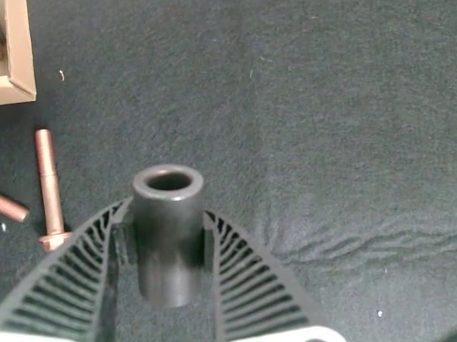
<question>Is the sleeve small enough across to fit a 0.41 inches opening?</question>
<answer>Nope.</answer>
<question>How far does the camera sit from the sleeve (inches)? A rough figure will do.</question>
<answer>5 inches.</answer>
